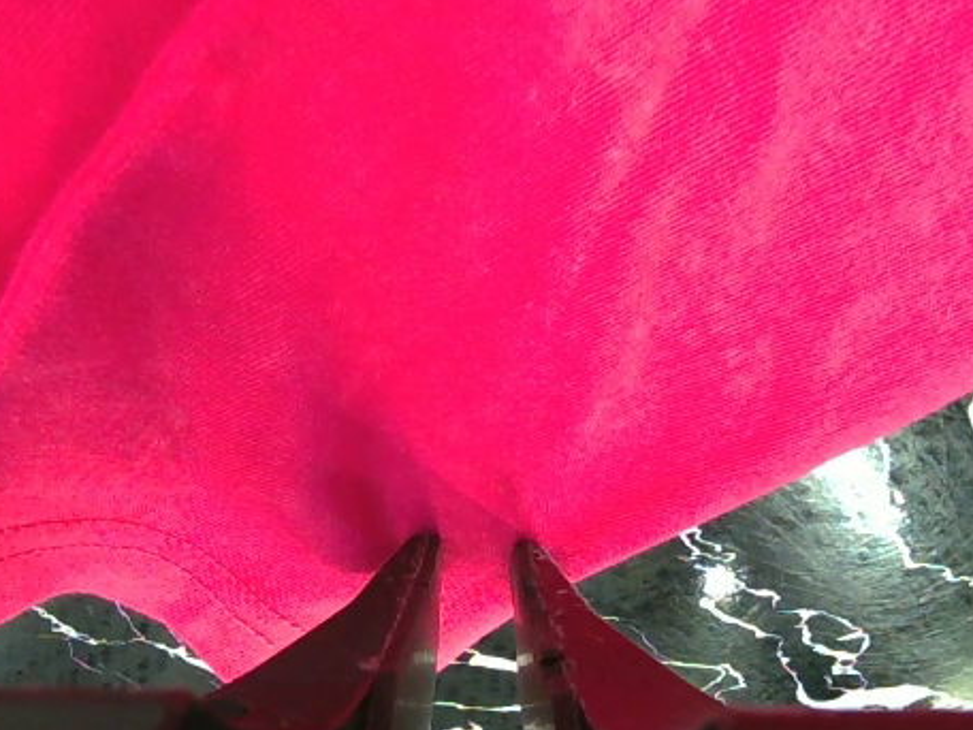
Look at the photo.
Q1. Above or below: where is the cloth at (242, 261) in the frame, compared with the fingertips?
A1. Above.

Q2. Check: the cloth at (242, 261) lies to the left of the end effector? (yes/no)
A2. Yes.

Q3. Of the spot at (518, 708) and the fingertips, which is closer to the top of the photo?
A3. The fingertips.

